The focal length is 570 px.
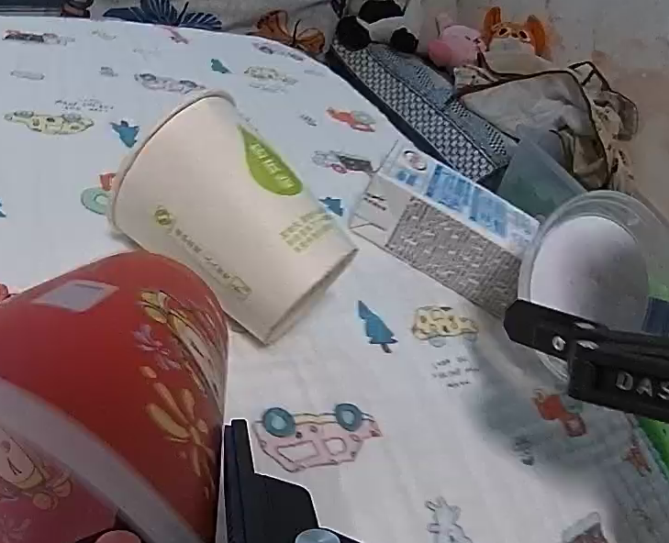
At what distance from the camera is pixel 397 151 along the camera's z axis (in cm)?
33.6

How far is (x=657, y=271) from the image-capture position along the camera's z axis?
267 millimetres

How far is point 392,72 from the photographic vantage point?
125.5 centimetres

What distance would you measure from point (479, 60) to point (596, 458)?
108.1 cm

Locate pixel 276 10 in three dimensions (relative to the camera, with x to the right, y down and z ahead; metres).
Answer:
(-0.103, -0.569, 1.140)

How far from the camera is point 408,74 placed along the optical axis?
1.231m

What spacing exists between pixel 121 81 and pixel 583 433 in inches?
14.35

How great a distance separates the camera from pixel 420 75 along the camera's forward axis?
4.001 ft

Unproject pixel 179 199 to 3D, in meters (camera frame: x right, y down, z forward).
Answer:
(-0.056, -0.027, 0.199)

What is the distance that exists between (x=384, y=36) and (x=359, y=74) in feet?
0.375

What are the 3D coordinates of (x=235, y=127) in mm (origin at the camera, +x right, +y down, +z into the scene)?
(-36, -55, 209)

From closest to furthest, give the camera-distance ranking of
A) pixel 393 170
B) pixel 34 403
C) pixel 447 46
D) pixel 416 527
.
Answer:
pixel 34 403
pixel 416 527
pixel 393 170
pixel 447 46

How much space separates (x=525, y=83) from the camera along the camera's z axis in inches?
43.68

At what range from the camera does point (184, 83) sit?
39.1cm

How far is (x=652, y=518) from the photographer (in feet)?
0.840

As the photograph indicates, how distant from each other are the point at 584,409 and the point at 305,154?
23.9 centimetres

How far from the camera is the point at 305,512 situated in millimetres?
84

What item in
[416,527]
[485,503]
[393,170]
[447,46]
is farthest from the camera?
[447,46]

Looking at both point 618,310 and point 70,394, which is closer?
point 70,394

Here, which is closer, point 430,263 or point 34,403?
point 34,403

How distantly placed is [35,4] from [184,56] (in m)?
0.775

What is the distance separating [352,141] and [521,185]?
2.009 feet
